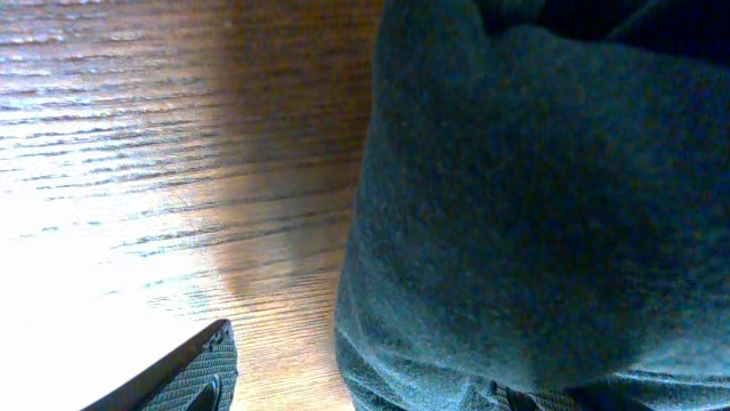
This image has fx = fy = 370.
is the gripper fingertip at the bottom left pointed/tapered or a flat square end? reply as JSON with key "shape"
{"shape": "tapered"}
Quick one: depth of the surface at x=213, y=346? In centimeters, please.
8.3
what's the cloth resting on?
a wood-grain surface
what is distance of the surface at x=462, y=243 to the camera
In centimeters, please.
6.2
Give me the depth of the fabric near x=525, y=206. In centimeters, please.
5.7
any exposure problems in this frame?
Yes, the left side is blown out by bright glare.
